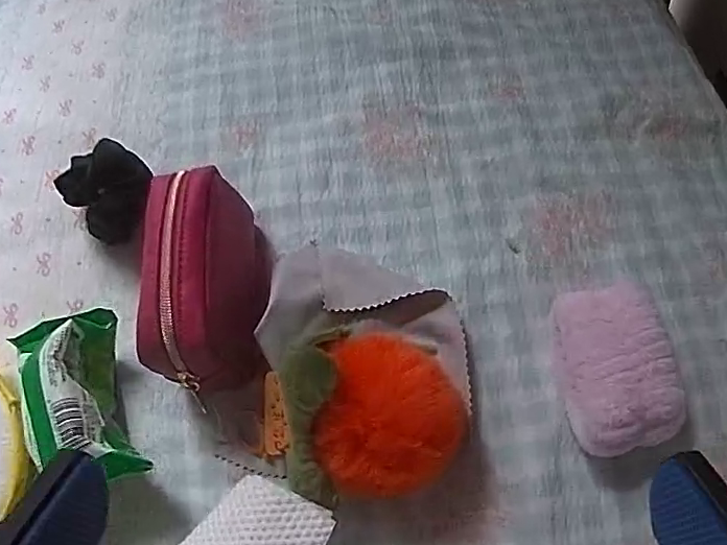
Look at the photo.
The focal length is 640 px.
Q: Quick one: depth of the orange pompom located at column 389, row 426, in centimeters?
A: 25.0 cm
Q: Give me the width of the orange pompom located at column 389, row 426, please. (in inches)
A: 2.5 in
